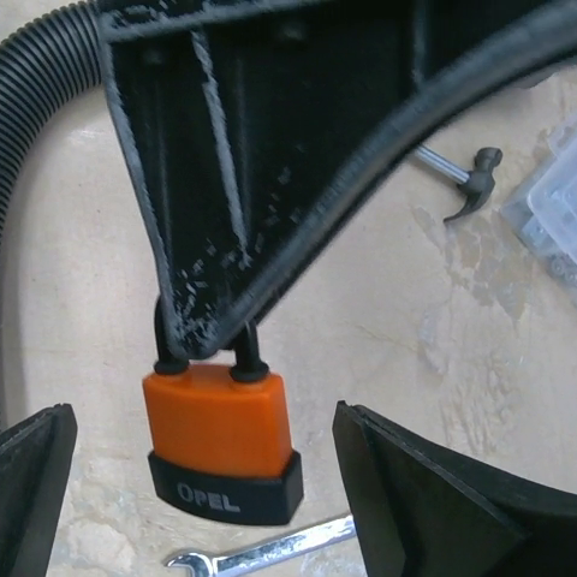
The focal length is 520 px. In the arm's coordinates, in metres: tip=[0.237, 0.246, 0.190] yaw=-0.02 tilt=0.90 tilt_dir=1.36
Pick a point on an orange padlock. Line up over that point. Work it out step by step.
Orange padlock: pixel (220, 433)
Spot straight below the gripper: (204, 423)
Offset right in the image ≈ 0.004 m
Offset up in the image ≈ -0.003 m
Image right, in the arm's axes = (cos(yaw), sin(yaw)) = (cos(-0.02), sin(-0.02)) = (1.000, -0.020)
Image up, in the arm's axes = (-sin(yaw), cos(yaw)) = (0.020, 1.000)
Move = offset right · image right + offset up · image up = 0.004 · (1.000, -0.020) + (-0.003) · (0.020, 1.000) = (0.004, -0.003) m
Goal = tip + move = (0.237, 0.246) + (0.004, -0.003) = (0.241, 0.243) m
Length of the move = √(0.004² + (-0.003)²) = 0.005 m
Lined up to begin with (within 0.02 m)? 0.005 < 0.02, so yes
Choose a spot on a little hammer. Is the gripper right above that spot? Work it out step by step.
Little hammer: pixel (475, 180)
Spot straight below the gripper: (204, 423)
Offset right in the image ≈ 0.240 m
Offset up in the image ≈ 0.149 m
Image right, in the arm's axes = (cos(yaw), sin(yaw)) = (cos(-0.02), sin(-0.02)) = (1.000, -0.020)
Image up, in the arm's axes = (-sin(yaw), cos(yaw)) = (0.020, 1.000)
Move = offset right · image right + offset up · image up = 0.240 · (1.000, -0.020) + 0.149 · (0.020, 1.000) = (0.243, 0.144) m
Goal = tip + move = (0.237, 0.246) + (0.243, 0.144) = (0.480, 0.390) m
Length of the move = √(0.243² + 0.144²) = 0.282 m
Lined up (within 0.02 m)? 0.282 ≥ 0.02, so no
